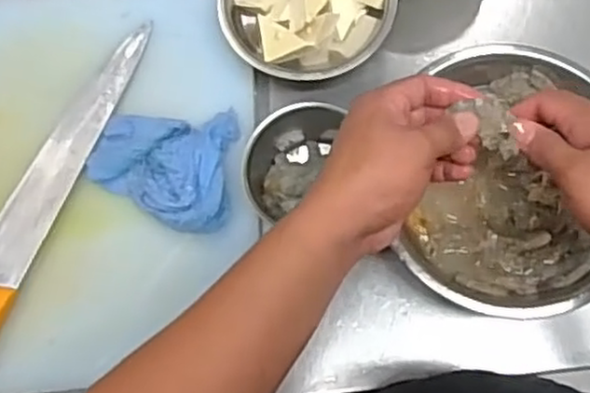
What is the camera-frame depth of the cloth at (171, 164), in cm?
66.2
